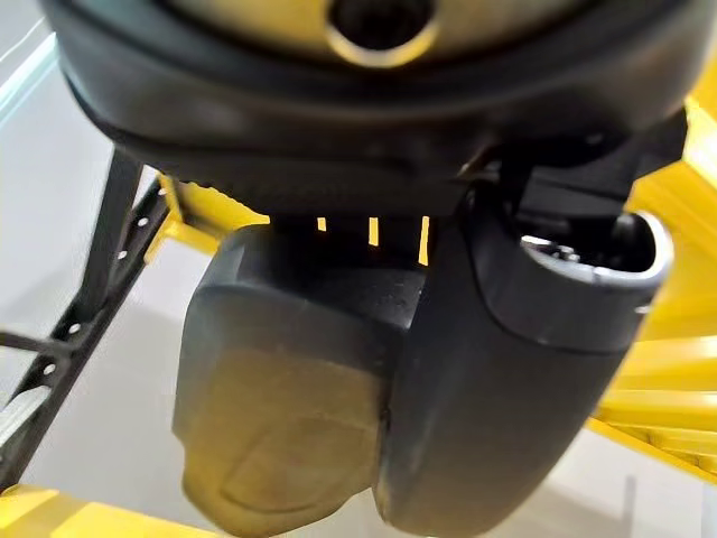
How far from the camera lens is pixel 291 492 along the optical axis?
12.3 cm

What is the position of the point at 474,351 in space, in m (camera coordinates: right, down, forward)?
(0.021, 0.015, 0.072)

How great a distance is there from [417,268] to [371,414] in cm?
4.8

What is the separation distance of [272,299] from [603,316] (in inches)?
2.94

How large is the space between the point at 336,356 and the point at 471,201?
54 millimetres

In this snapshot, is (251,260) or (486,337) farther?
(251,260)

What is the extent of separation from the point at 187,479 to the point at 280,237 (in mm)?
94

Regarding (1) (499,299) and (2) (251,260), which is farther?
(2) (251,260)

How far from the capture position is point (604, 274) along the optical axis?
61mm

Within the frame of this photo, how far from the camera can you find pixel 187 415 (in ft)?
0.35

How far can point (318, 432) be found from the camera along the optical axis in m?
0.11

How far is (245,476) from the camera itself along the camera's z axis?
0.12 metres

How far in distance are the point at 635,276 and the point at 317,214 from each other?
0.07 metres

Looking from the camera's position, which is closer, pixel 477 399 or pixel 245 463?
pixel 477 399

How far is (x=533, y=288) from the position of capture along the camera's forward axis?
0.06m

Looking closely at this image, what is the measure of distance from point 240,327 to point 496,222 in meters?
0.07

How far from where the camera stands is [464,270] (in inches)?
2.77

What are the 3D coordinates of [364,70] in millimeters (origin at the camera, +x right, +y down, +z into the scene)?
(-1, -30, 49)

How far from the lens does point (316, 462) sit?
11.5 cm

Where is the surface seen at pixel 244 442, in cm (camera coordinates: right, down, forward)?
(-4.2, 5.2, 11.1)

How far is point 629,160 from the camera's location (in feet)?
0.19
